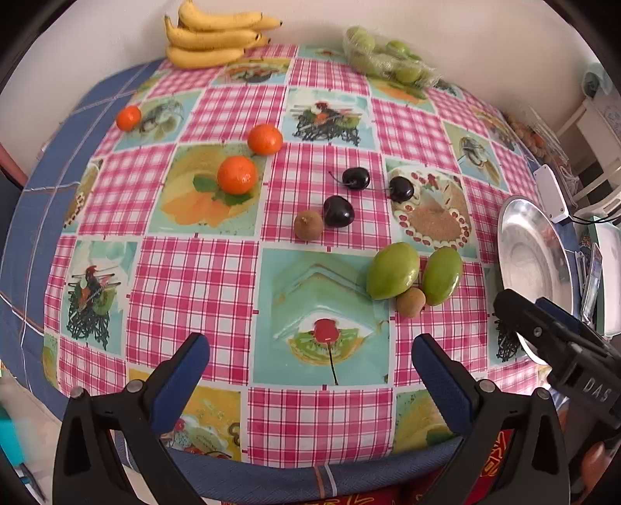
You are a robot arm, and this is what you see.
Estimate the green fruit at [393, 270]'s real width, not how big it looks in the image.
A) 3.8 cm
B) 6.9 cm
A
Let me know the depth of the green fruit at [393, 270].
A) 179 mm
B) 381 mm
A
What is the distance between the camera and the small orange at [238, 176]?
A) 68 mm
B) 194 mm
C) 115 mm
B
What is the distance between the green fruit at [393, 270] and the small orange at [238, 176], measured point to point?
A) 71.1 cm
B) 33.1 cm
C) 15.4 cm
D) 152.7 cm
C
